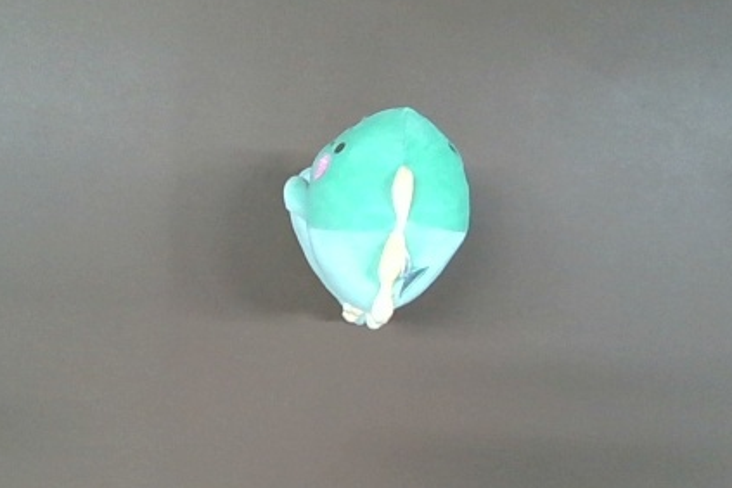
A grasp on the plush requires a jaw opening of about 12 centimeters.
The plush appears at a camera distance of 39 centimeters.
